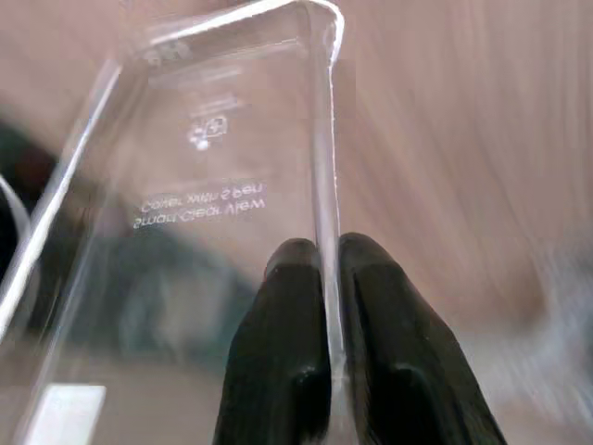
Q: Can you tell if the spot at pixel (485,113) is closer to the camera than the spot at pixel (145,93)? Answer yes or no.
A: No
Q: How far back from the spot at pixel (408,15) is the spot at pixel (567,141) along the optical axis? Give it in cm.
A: 9.1 centimeters
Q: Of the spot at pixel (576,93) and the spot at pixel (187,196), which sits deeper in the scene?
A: The spot at pixel (576,93)
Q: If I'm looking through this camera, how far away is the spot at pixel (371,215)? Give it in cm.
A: 42.3 centimeters
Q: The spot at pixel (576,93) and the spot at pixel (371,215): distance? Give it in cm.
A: 21.0 centimeters
